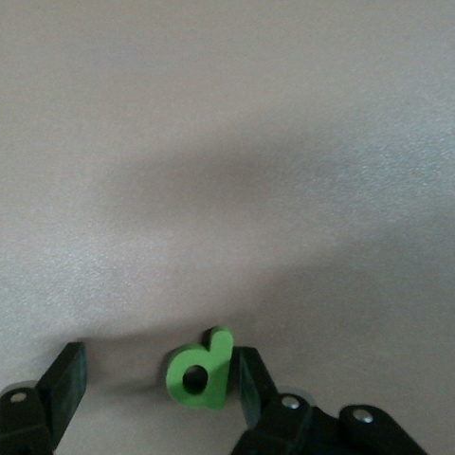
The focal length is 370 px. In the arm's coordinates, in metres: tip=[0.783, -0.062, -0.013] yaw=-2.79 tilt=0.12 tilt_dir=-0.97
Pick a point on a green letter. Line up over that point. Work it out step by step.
Green letter: pixel (201, 373)
Going straight down, the gripper lands at: (161, 370)
Error right in the image ≈ 0.017 m
Error up in the image ≈ 0.003 m
Image right, in the arm's axes = (cos(yaw), sin(yaw)) = (cos(-2.79), sin(-2.79)) = (-0.939, -0.344)
Image up, in the arm's axes = (-sin(yaw), cos(yaw)) = (0.344, -0.939)
Move = error right * image right + error up * image up = 0.017 * (-0.939, -0.344) + 0.003 * (0.344, -0.939) = (-0.015, -0.009) m
New position = tip + move = (0.783, -0.062) + (-0.015, -0.009) = (0.768, -0.071) m
Length of the move = sqrt((-0.015)^2 + (-0.009)^2) = 0.017 m
Lined up to begin with (within 0.02 m)? 0.017 < 0.02, so yes
